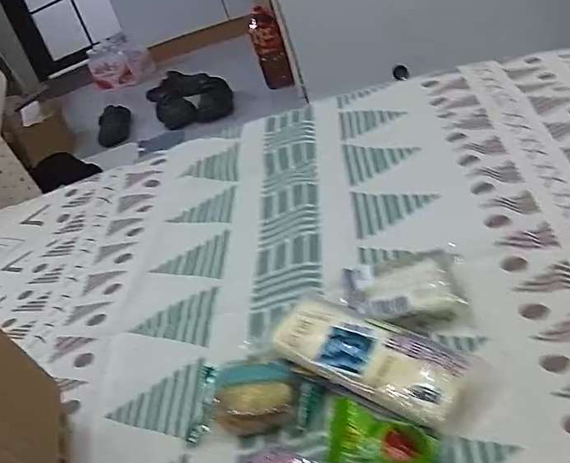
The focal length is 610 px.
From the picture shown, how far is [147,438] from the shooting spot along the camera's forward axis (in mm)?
352

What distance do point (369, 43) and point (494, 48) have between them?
34.0 centimetres

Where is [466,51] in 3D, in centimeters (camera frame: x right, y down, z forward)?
(48.3, -50.8, 157.7)

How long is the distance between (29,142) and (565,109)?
6.262ft

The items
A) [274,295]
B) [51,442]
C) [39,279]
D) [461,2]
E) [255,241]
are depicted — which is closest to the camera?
[51,442]

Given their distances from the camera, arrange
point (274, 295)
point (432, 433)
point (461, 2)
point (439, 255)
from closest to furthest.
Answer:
point (432, 433) → point (439, 255) → point (274, 295) → point (461, 2)

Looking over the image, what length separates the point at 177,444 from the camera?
1.118ft

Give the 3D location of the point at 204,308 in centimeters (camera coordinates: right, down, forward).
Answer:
(-5.9, 5.6, 44.5)

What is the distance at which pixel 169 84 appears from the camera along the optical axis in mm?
2103

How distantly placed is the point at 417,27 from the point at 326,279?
1314 millimetres

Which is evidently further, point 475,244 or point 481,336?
point 475,244

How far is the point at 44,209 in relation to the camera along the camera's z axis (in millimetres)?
713

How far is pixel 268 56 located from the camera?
1.92m

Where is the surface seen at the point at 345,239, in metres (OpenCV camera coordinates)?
(0.046, 0.006, 0.462)

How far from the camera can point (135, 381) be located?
0.40 m

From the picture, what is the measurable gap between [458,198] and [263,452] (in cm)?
25.8

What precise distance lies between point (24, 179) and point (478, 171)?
83.9 cm

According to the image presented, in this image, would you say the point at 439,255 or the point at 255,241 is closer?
the point at 439,255

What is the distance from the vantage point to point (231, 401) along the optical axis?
0.34m

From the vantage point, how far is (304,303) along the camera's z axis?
1.158 feet

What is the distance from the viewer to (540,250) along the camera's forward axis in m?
0.39

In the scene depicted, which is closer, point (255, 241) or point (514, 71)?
point (255, 241)
